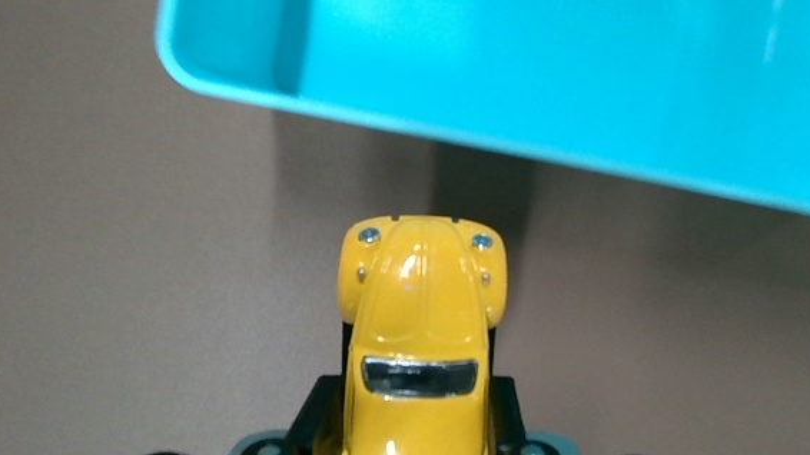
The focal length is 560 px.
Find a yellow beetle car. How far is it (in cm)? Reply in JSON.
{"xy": [424, 279], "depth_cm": 14.3}
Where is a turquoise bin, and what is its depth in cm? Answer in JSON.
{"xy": [687, 25], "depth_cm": 28.1}
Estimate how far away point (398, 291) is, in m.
0.142
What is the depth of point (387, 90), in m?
0.268
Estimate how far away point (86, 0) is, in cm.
25.0
